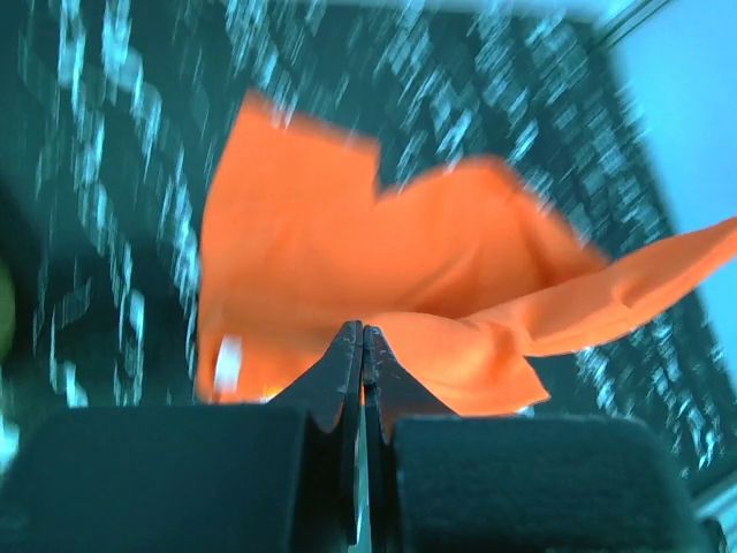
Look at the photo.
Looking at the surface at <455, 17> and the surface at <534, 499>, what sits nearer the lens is the surface at <534, 499>.
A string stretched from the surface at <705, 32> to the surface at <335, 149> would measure 61 cm.
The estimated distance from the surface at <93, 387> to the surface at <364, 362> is 34 cm.
